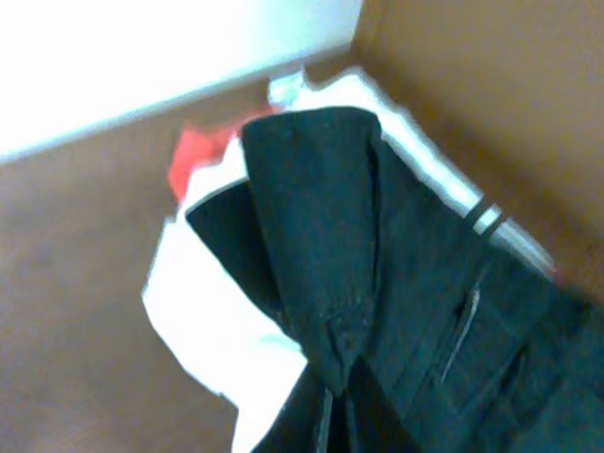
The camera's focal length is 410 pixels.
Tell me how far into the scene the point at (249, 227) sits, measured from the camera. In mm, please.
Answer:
259mm
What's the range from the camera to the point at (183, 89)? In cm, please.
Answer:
37.6cm
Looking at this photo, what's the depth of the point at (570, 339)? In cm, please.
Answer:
27.7cm
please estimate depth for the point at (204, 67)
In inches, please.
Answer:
14.6in
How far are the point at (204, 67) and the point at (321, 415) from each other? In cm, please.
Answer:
36.4cm
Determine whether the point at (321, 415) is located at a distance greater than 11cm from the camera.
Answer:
nope
